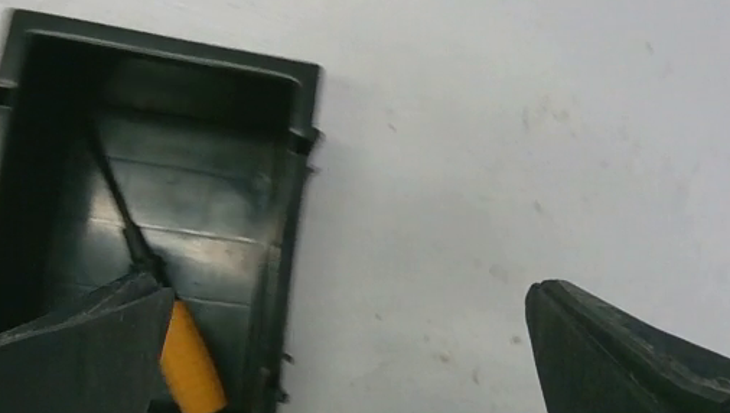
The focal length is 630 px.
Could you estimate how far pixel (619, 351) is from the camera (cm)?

Maybe 10.0 cm.

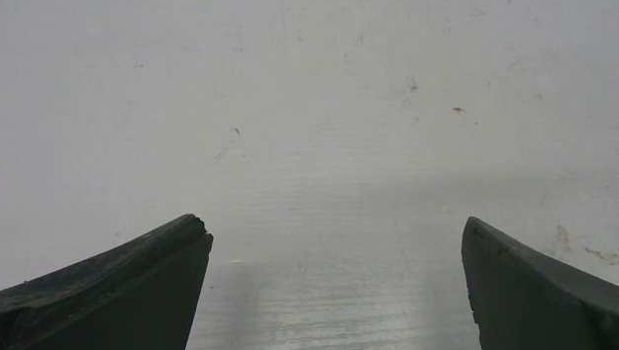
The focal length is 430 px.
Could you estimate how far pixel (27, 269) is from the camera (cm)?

Maybe 19.9 cm.

